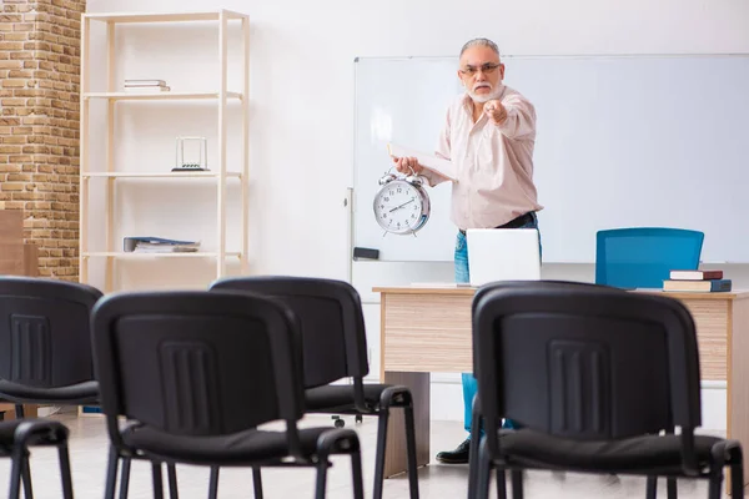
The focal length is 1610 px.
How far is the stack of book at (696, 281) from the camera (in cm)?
590.5
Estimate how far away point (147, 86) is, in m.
9.71
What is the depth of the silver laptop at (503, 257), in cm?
582.4
